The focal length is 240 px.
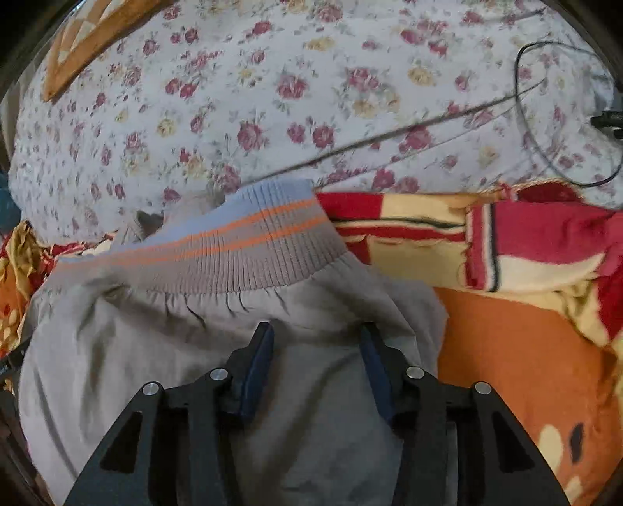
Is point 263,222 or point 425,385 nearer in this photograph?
point 425,385

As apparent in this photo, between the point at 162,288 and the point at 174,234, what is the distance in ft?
0.129

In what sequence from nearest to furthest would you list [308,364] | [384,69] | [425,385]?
[425,385] < [308,364] < [384,69]

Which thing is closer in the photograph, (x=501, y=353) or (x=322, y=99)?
(x=501, y=353)

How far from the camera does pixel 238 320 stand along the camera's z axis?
127 mm

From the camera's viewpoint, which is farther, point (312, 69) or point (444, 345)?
point (312, 69)

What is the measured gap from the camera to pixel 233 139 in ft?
0.631

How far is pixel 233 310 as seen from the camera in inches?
5.08

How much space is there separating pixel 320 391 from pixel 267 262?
0.239ft

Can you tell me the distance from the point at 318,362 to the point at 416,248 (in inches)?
4.71

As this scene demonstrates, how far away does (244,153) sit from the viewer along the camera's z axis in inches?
7.80

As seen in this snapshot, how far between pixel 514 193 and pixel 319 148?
197 millimetres

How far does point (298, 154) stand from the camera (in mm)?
196

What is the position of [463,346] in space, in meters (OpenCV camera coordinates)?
(0.088, 0.048, 0.117)

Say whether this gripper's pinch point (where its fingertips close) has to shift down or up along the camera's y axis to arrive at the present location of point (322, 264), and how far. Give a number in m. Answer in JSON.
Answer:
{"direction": "up", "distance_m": 0.037}

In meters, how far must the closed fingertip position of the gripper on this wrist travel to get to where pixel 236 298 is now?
0.050

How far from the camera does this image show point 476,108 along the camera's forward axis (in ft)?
0.503

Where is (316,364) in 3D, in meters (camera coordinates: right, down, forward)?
(0.000, 0.047, 0.108)

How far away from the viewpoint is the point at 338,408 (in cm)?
9.0

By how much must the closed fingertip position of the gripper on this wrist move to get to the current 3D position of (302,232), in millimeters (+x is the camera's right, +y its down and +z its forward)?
(-9, -55, 1)

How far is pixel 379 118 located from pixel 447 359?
0.192 meters

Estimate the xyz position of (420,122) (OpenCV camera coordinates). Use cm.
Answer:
(9.2, -12.7, 17.0)

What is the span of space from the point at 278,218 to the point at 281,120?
0.373ft

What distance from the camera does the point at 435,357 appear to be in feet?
0.349

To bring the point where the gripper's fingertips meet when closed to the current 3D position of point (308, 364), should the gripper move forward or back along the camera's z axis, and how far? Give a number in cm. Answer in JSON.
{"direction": "back", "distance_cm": 2.1}

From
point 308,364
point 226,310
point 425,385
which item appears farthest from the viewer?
point 226,310

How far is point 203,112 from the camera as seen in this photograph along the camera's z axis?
0.182 metres
